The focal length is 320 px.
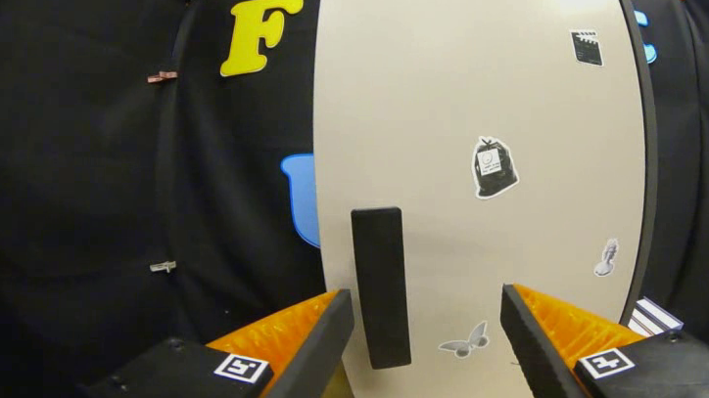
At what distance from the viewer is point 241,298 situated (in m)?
0.884

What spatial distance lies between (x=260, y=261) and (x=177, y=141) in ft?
1.511

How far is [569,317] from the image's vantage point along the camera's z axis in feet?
0.325

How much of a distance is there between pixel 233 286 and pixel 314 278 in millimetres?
274

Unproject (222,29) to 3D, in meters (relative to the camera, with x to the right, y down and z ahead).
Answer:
(-0.437, -0.552, 0.788)

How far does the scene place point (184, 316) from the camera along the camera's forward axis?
0.837m

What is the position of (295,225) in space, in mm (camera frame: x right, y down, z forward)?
(-153, 79, 813)

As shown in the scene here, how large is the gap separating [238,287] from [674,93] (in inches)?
57.47

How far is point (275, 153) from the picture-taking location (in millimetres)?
799

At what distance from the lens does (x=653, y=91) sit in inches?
22.12

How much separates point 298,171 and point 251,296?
45.2 centimetres

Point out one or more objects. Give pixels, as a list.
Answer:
- shoe cabinet door (478, 183)

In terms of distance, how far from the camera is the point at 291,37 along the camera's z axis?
741mm

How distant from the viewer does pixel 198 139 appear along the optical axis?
2.742 feet

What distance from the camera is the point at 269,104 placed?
78.2 cm
